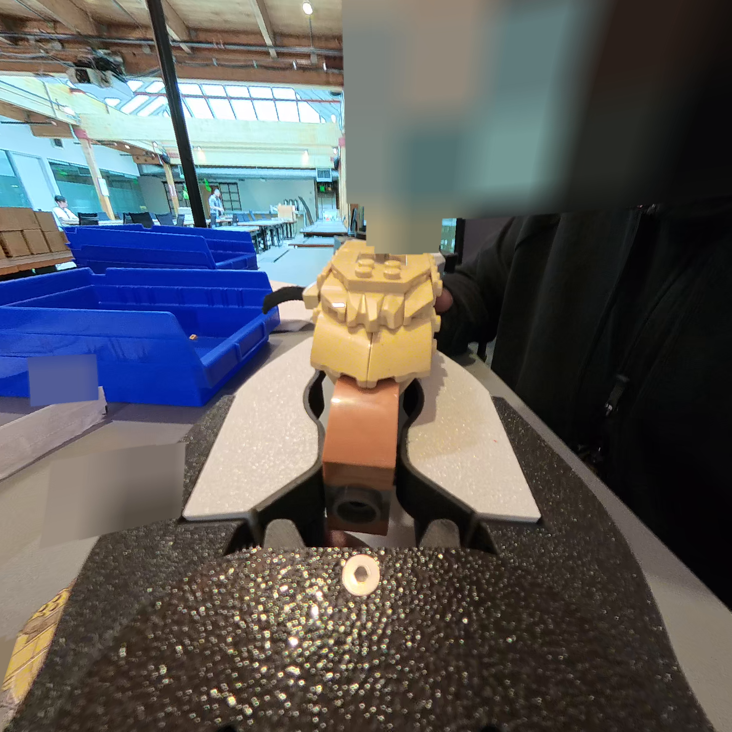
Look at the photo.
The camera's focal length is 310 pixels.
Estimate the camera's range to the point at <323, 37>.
Around 176.4 inches

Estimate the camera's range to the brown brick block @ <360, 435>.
Around 2.8 inches

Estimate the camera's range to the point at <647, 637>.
Around 1.8 inches

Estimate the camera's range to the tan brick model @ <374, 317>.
Around 3.1 inches

